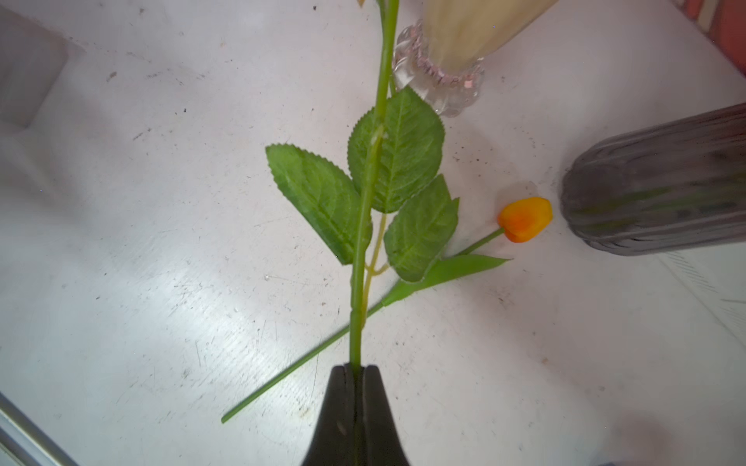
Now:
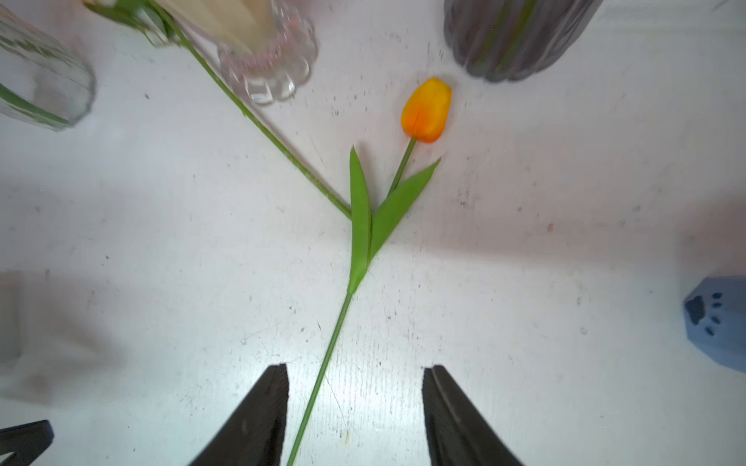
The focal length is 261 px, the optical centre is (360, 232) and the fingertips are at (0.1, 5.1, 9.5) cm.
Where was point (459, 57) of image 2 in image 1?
[565, 198]
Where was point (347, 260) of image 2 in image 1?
[393, 278]
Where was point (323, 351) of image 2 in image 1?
[330, 333]
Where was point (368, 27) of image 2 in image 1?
[518, 117]
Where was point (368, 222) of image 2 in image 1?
[434, 262]
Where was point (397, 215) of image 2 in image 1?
[454, 273]
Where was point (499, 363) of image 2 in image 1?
[453, 432]
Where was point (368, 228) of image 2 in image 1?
[431, 267]
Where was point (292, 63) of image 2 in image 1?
[453, 94]
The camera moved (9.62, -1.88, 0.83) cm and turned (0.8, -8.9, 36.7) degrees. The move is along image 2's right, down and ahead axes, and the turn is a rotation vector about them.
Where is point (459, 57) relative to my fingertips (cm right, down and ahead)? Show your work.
In image 1: (565, 198)
Lens distortion: small
Corrected for the turn = (565, 198) rotated by (-0.8, 8.9, -36.7) degrees = (564, 53)
Shift in x = 564 - 459 = 105 px
Pixels from centre = 564 - 360 = 204 px
Depth = (focal length * move right - pixels from centre * move ahead) / shift = (261 * 9.62 - 204 * 0.83) / 105 = (2510.82 - 169.32) / 105 = 2341.5 / 105 = 22.3 cm
Right of the camera ~ 8.5 cm
Down from the camera ~ -14.0 cm
Offset = (right, down, depth) - fingertips = (8.5, -14.0, 22.3) - (0.1, 5.1, 9.5) = (8.4, -19.1, 12.8) cm
Would the fingertips close on that exact spot? no
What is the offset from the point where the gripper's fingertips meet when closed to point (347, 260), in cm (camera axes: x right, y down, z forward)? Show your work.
In image 1: (393, 278)
Lens distortion: small
Corrected for the turn = (393, 278) rotated by (-0.8, 8.9, -36.7) degrees = (456, 240)
Shift in x = 456 - 347 = 109 px
Pixels from centre = 456 - 360 = 96 px
Depth = (focal length * move right - pixels from centre * move ahead) / shift = (261 * 9.62 - 96 * 0.83) / 109 = (2510.82 - 79.68) / 109 = 2431.14 / 109 = 22.3 cm
Right of the camera ~ -1.1 cm
Down from the camera ~ 2.2 cm
Offset = (right, down, depth) - fingertips = (-1.1, 2.2, 22.3) - (0.1, 5.1, 9.5) = (-1.2, -2.9, 12.8) cm
Would the fingertips close on that exact spot? no
